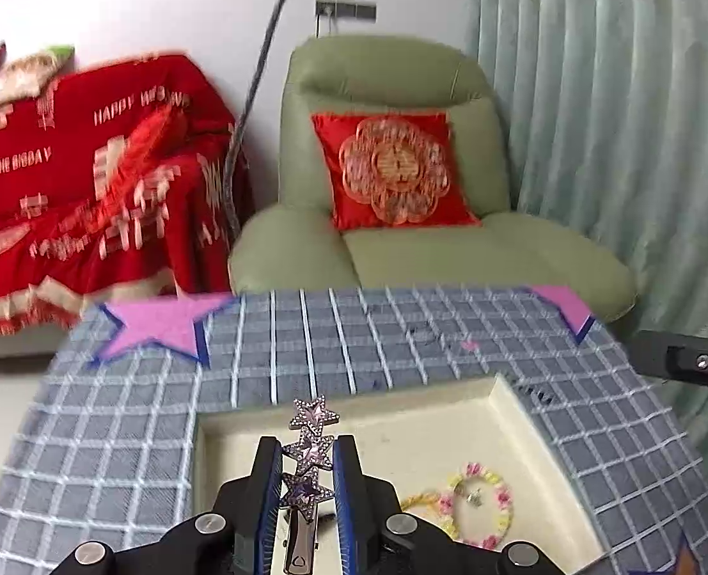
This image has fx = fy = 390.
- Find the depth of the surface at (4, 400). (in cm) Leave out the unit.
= 87.8
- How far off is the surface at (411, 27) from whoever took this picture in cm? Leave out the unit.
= 148.6
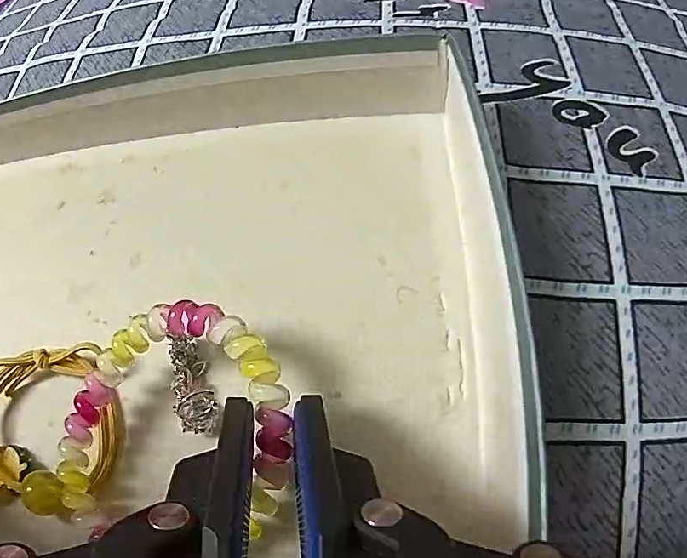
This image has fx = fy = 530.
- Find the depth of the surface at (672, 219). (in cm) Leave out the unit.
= 15.7
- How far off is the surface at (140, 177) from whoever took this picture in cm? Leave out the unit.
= 18.2
